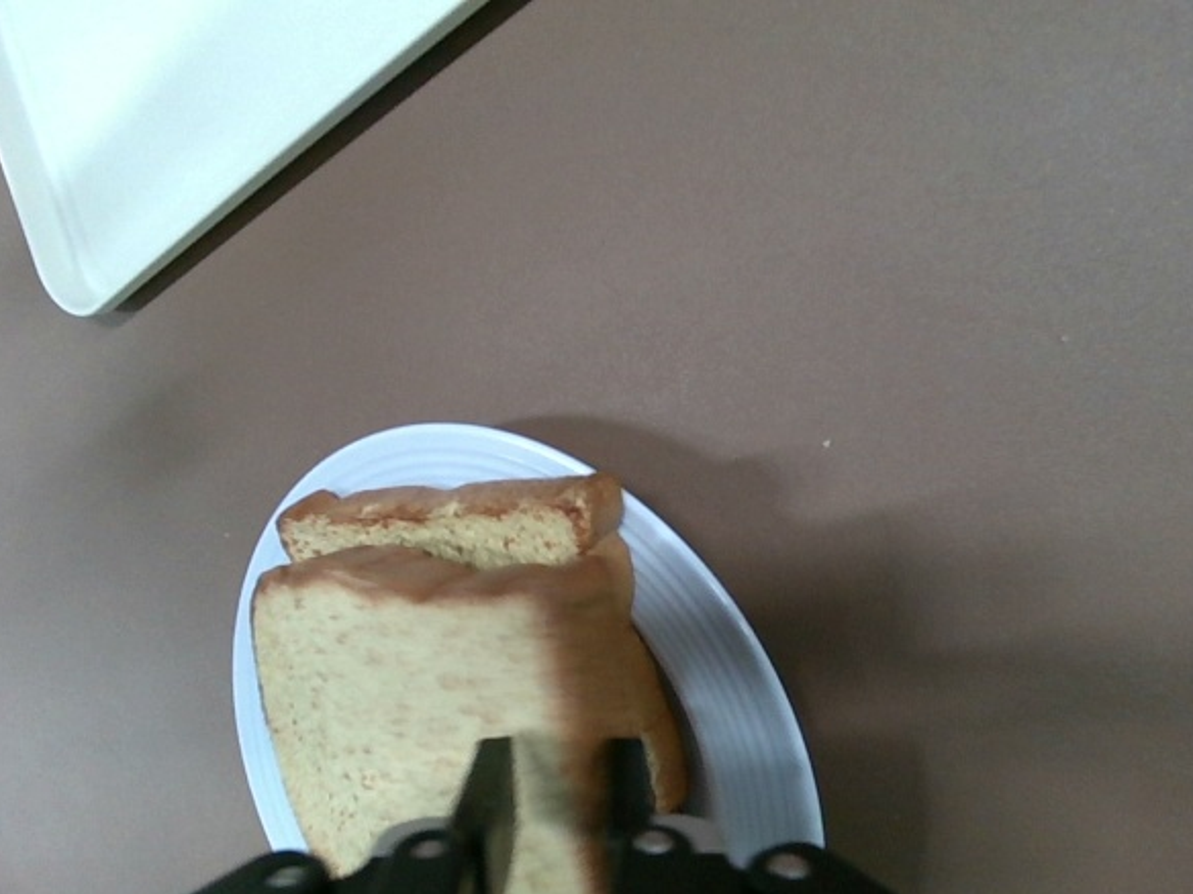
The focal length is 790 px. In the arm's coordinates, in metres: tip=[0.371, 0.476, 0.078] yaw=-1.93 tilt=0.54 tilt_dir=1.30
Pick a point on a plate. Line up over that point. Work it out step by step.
Plate: at (734, 656)
Spot straight below the gripper: (568, 773)
Offset right in the picture ≈ 0.020 m
Offset up in the picture ≈ 0.015 m
Picture right, in the arm's axes = (cos(yaw), sin(yaw)) = (cos(-1.93), sin(-1.93)) = (-0.352, -0.936)
Picture up, in the arm's axes = (-sin(yaw), cos(yaw)) = (0.936, -0.352)
Move = offset right · picture right + offset up · picture up = 0.020 · (-0.352, -0.936) + 0.015 · (0.936, -0.352) = (0.007, -0.024) m
New position = tip + move = (0.371, 0.476) + (0.007, -0.024) = (0.378, 0.452) m
Distance to move = √(0.007² + (-0.024)²) = 0.025 m
Lined up already (within 0.02 m)? 0.025 ≥ 0.02, so no
